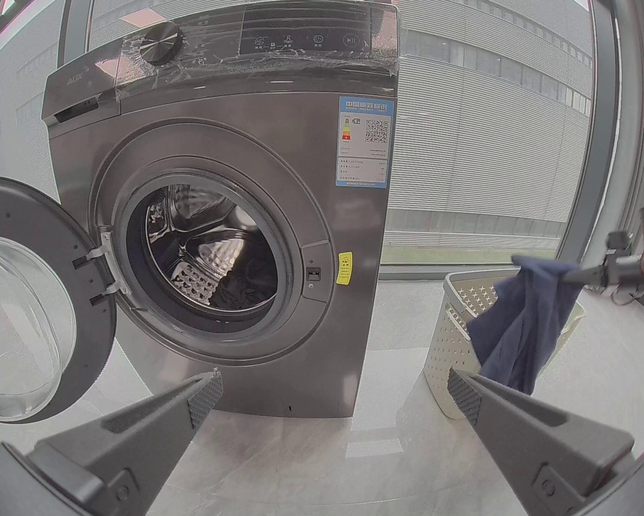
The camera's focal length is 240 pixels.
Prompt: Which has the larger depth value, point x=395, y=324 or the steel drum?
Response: point x=395, y=324

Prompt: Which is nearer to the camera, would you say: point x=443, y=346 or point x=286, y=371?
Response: point x=286, y=371

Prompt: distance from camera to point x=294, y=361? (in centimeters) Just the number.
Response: 45.6

